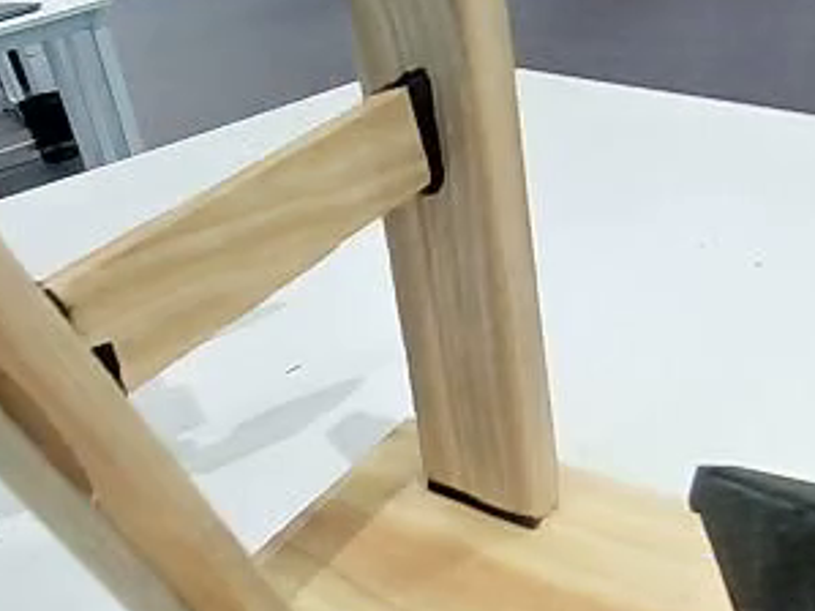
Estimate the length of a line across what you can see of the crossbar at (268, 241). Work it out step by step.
Physical size ≈ 2.5 cm
Opposite edges: (232, 177), (290, 279)
Size in the image = sqrt((290 - 232)^2 + (279 - 177)^2) = 117 px
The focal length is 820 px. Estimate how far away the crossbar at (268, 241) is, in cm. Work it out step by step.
Depth = focal length * physical size / size in the image = 820 * 2.5 / 117 = 17.5 cm
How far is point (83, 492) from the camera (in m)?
0.130
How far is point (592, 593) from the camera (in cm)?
20.8
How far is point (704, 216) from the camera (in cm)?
41.3
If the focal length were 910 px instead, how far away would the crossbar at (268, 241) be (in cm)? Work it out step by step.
Depth = focal length * physical size / size in the image = 910 * 2.5 / 117 = 19.4 cm
